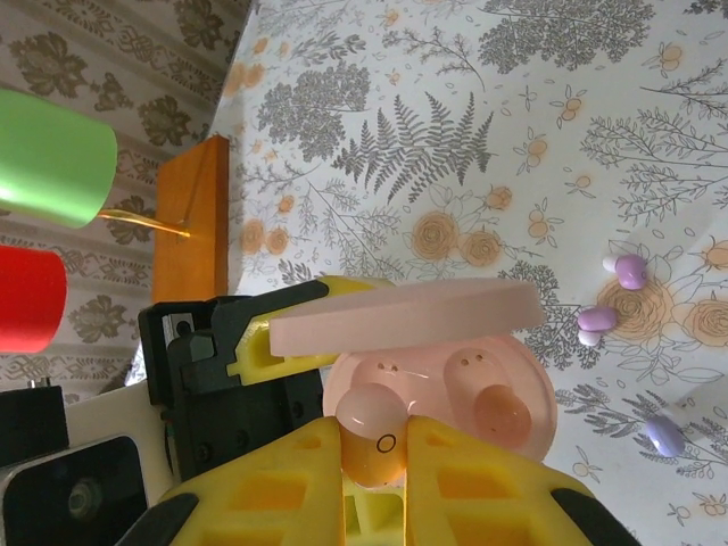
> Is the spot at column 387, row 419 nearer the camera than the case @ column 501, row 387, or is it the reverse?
the spot at column 387, row 419
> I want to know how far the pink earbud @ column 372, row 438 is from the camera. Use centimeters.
8.4 cm
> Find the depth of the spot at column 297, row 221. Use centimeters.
44.5 cm
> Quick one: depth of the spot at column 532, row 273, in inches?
12.1 in
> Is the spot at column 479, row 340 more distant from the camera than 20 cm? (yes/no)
no
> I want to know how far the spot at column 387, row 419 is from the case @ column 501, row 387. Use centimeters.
3.5 cm
